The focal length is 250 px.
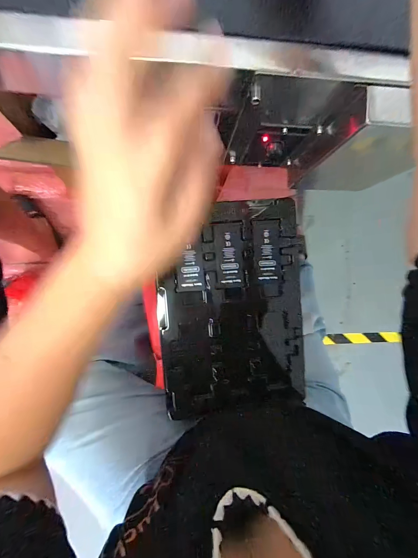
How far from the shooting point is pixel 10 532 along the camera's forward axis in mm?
149

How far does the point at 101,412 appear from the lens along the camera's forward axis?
16.50 inches

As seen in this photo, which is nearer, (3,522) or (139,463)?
(3,522)

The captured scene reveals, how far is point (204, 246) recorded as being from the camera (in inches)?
15.23

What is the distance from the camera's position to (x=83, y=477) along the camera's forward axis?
1.242 ft

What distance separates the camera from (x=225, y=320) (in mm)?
400

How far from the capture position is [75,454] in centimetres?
38.8

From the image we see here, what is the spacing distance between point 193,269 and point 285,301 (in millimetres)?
157

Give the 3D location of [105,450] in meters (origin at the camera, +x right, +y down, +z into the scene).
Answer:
(-0.166, 0.276, 0.400)

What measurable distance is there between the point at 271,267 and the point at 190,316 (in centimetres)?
15.2

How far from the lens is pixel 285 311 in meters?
0.407

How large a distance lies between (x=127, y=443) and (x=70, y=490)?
9.4cm

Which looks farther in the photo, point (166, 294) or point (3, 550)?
point (166, 294)

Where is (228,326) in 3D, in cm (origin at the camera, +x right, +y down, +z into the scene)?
(3.2, 7.6, 40.1)

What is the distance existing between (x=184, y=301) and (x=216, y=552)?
280mm

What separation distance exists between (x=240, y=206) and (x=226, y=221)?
0.106 ft

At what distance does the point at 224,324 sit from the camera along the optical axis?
1.314ft

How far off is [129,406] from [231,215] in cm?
36.3

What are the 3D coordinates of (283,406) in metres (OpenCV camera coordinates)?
(0.112, 0.190, 0.368)

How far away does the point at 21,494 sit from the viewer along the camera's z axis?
0.532 feet

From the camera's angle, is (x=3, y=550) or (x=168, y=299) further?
(x=168, y=299)
